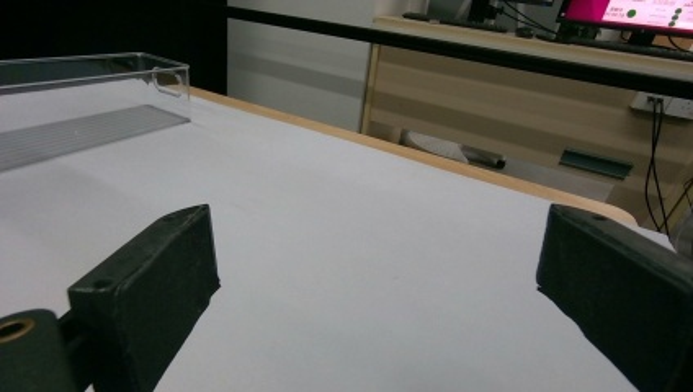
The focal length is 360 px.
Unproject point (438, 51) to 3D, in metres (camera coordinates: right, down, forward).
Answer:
(0.277, -0.430, 1.053)

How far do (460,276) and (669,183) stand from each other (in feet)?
4.50

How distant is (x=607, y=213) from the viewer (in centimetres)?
43.5

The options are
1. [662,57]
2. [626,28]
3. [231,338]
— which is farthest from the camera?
[626,28]

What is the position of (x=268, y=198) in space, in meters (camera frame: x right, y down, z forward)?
(-0.072, 0.003, 0.334)

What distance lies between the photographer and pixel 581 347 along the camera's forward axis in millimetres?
222

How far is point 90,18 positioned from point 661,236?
121.7 centimetres

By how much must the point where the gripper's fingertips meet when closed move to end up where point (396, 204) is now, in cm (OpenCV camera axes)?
(4.1, 0.3, 24.0)

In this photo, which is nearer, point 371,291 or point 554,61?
point 371,291

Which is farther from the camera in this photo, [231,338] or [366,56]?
[366,56]

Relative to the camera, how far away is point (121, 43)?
1007 millimetres

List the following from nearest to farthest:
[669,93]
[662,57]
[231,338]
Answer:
[231,338]
[669,93]
[662,57]

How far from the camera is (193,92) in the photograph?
2.235ft

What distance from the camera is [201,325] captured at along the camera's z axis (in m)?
0.20

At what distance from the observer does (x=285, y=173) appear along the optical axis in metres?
0.38

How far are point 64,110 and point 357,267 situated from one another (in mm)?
326

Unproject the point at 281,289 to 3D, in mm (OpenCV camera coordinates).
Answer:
(-42, 62, 235)

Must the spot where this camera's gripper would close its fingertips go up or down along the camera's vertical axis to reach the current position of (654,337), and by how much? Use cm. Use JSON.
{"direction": "down", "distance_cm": 2.0}

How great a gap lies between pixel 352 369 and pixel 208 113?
1.476ft

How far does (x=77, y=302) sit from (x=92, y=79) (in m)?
0.39

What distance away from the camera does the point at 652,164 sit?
1180 millimetres

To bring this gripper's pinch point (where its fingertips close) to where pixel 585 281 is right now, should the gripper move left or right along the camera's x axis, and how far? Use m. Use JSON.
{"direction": "right", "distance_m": 0.045}

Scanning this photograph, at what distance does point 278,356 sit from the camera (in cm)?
19.1

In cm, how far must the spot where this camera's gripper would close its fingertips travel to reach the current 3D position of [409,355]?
12.6

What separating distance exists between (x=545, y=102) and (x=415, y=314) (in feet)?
4.28

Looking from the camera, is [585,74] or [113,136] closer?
[113,136]

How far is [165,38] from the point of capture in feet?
3.82
